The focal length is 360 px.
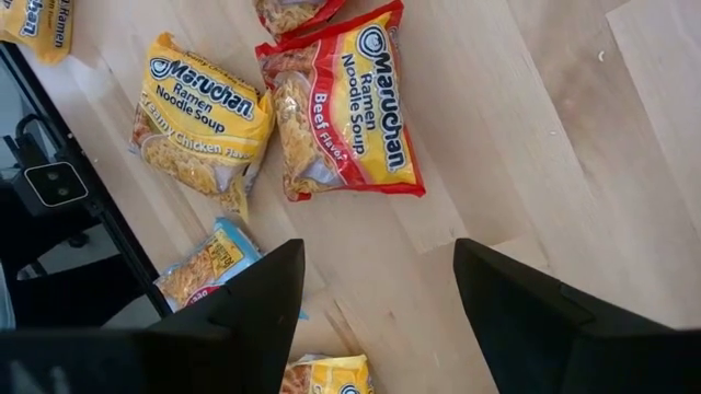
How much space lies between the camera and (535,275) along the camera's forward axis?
7.9 cm

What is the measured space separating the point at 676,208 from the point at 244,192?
1.087ft

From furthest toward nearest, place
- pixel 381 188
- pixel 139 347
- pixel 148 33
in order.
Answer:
pixel 148 33
pixel 381 188
pixel 139 347

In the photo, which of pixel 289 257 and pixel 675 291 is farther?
pixel 675 291

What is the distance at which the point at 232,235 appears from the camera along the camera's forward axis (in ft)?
1.069

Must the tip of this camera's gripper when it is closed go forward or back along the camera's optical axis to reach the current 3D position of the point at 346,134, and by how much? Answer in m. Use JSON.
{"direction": "forward", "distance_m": 0.139}

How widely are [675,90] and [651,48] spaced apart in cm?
3.2

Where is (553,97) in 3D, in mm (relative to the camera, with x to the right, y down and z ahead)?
(145, -69, 250)

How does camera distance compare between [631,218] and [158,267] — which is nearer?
[631,218]

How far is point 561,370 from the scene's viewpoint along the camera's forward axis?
0.063 metres

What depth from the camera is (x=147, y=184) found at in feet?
1.218

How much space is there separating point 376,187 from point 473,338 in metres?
0.166

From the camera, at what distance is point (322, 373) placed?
34.1 centimetres

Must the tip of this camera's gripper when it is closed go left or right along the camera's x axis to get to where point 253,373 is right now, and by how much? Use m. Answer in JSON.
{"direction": "left", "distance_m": 0.028}

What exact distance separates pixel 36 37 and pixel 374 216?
34.8 cm

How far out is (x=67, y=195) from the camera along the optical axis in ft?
1.187

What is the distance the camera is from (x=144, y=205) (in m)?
0.380

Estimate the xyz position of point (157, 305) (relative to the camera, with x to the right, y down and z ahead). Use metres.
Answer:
(-0.223, 0.128, 0.410)

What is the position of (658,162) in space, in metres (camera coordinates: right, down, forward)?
(0.213, -0.023, 0.243)

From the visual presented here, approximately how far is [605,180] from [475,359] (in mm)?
186

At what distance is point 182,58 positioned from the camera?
29.0 centimetres

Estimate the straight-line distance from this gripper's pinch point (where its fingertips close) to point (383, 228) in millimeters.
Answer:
203

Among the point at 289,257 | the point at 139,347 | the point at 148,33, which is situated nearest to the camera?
the point at 139,347

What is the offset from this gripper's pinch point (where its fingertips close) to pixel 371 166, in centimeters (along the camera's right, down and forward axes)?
(0.6, -3.9, 14.6)

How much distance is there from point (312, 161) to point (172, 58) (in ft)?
0.483

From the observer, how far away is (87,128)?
375 mm

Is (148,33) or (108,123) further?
(108,123)
